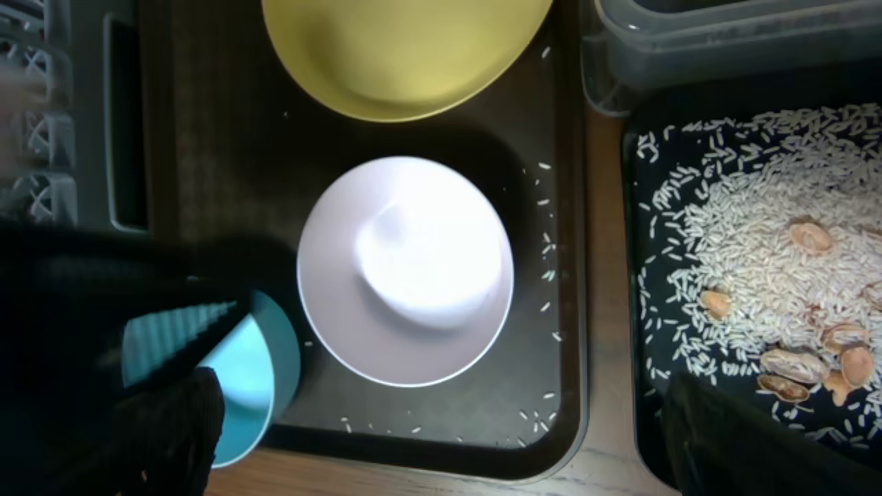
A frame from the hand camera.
Does the TCP fall short of the plate at pixel (408, 343) after 8.5 in along its heading?
No
Along the hand's own axes, what displacement gets it to the black tray at pixel (250, 146)?
5.2 in to the left, 0.2 in up and 9.3 in forward, relative to the hand.
Which way should the end effector shift to line up with the plate at pixel (408, 343), left or right?
Easy: left.
